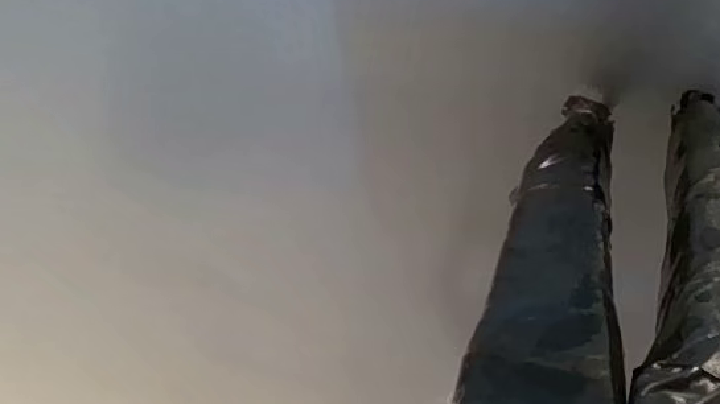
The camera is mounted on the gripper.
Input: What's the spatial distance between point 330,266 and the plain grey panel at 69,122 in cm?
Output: 5.3 centimeters
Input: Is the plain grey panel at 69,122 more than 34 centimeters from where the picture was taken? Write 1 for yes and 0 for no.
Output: 0
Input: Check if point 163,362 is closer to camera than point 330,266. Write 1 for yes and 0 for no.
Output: 0
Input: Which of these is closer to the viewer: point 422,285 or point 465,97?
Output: point 465,97
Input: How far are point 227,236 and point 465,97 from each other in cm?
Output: 6.3 centimeters
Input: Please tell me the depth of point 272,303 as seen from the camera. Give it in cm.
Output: 18.8 centimeters
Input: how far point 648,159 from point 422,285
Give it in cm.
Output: 5.4 centimeters
